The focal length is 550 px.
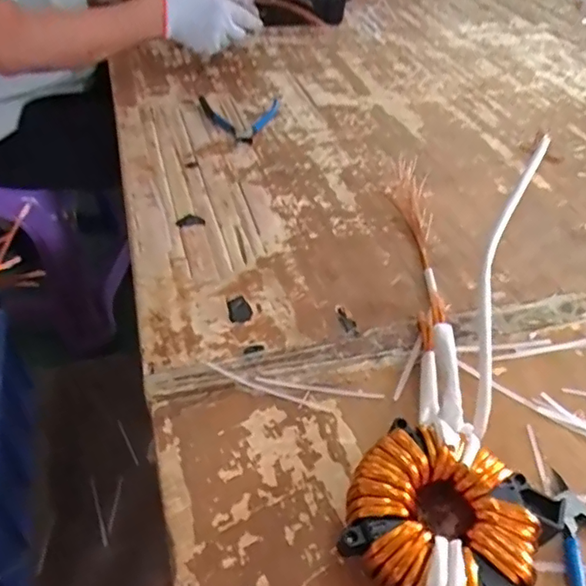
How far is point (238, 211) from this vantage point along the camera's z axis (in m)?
0.667

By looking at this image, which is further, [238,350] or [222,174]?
[222,174]

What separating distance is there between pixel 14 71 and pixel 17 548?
77.4 centimetres

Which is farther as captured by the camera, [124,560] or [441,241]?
[124,560]

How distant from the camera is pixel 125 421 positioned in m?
1.067

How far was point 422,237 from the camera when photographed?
630 mm

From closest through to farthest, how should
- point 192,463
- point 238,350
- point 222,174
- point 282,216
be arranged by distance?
point 192,463, point 238,350, point 282,216, point 222,174

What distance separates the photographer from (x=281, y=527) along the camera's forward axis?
394 mm

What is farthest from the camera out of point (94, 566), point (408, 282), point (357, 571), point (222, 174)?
point (94, 566)

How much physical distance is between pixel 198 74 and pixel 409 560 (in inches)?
34.52

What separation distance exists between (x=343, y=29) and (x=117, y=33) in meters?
0.520

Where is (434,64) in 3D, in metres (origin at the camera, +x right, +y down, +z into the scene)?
(0.272, -0.438, 1.057)

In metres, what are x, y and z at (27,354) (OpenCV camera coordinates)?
(-0.659, 0.152, 1.369)

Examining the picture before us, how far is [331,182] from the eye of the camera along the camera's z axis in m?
0.722

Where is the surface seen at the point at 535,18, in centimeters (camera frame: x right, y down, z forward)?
(57.5, -65.0, 130.7)

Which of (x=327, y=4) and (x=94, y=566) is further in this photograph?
(x=327, y=4)

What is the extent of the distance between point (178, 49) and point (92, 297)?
27.17 inches

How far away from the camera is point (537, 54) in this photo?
1.126 meters

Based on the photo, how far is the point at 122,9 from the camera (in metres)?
0.833

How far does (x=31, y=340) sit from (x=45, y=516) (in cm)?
56.9

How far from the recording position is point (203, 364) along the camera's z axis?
48.7 centimetres

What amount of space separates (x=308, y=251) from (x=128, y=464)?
24.84 inches

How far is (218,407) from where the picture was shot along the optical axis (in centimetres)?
46.4
